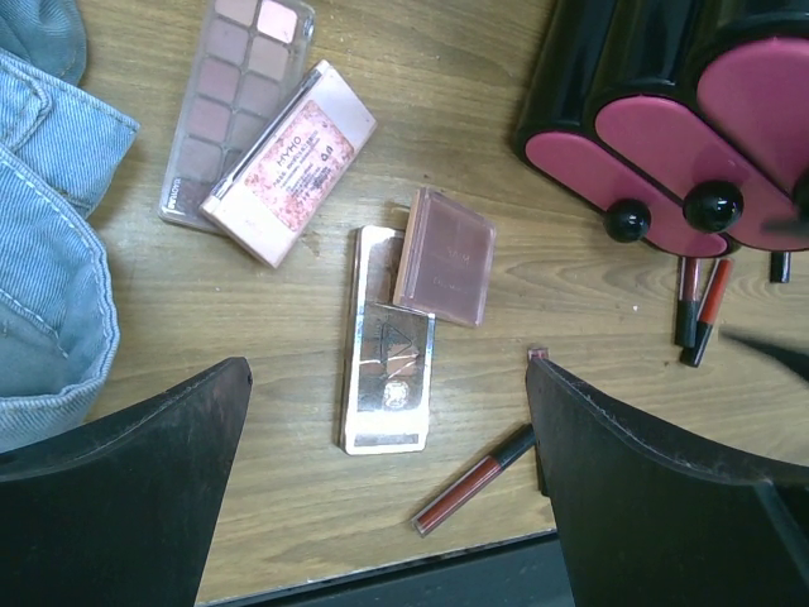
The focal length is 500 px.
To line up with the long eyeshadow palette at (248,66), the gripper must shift left.
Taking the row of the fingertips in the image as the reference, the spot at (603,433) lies below it.
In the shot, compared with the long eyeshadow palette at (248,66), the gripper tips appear lower.
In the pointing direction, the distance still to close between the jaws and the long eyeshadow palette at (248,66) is 17.8 centimeters.
